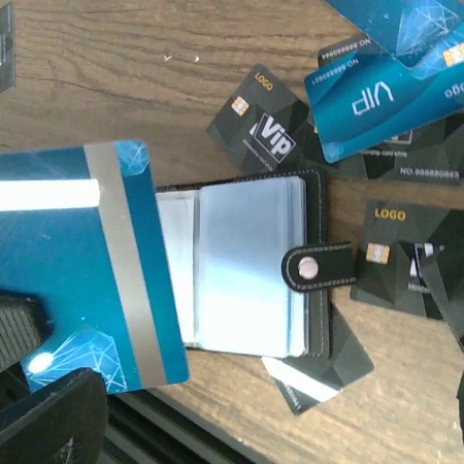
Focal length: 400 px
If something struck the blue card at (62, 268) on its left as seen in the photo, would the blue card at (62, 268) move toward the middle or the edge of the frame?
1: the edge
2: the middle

2: the middle

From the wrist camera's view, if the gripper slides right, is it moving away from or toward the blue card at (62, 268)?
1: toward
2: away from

2: away from

